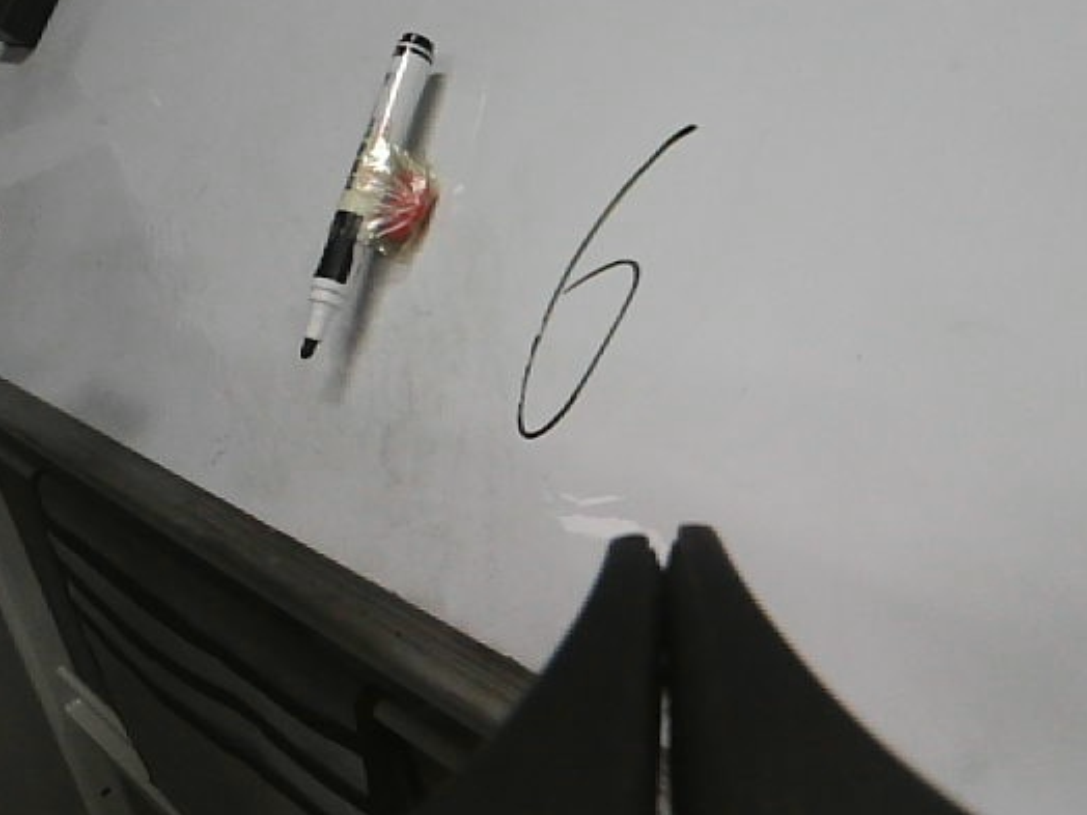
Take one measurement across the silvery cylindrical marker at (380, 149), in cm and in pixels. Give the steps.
Real span ≈ 13.9 cm
Opposite edges: (304, 357), (422, 36)
Apparent span = sqrt((422 - 304)^2 + (357 - 36)^2) = 342 px
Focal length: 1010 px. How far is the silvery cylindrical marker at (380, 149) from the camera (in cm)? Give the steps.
Distance = focal length * real span / apparent span = 1010 * 13.9 / 342 = 41.0 cm
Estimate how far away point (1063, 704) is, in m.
0.229
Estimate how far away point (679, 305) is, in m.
0.322
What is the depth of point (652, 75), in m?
0.362
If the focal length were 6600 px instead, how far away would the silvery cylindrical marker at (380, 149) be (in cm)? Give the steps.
Distance = focal length * real span / apparent span = 6600 * 13.9 / 342 = 268.2 cm
